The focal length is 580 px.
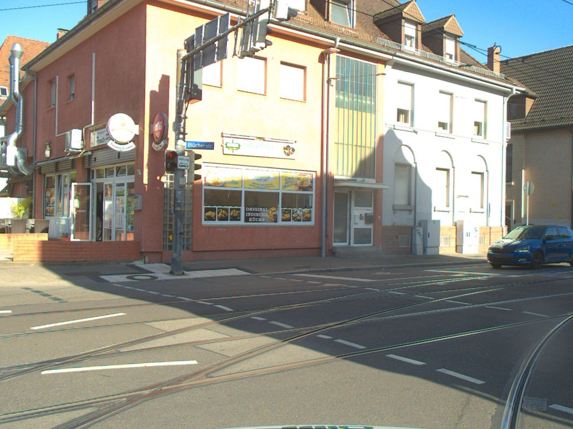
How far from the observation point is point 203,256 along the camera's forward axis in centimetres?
1792

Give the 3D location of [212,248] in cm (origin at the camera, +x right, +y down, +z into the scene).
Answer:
(-231, 103, 1809)

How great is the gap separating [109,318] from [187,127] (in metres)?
9.84

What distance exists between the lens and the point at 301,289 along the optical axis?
12.2 m

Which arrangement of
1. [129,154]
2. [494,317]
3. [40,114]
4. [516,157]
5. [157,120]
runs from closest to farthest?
[494,317], [157,120], [129,154], [40,114], [516,157]

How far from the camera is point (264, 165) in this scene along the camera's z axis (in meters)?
19.2

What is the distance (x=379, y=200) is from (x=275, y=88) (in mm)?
6180

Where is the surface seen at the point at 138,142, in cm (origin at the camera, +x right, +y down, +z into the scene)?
(-438, -204, 1716)

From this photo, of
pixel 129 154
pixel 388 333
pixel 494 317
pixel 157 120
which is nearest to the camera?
pixel 388 333

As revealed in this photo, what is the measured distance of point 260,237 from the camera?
19.1 meters

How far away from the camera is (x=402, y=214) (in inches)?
930

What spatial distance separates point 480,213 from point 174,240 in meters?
17.3

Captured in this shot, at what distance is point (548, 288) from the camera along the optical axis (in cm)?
1273

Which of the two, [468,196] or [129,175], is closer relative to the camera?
[129,175]

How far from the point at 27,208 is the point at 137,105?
456 inches

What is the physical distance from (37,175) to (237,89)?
1223 centimetres

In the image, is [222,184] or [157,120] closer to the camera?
[157,120]

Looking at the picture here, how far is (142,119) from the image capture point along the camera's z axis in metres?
17.0

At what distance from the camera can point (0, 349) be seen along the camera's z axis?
6487mm

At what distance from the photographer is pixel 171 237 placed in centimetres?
1746

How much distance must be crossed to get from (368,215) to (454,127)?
6.52 meters

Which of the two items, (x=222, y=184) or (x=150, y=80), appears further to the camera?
(x=222, y=184)

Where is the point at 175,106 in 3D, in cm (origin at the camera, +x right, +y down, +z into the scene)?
(-331, -308, 1727)
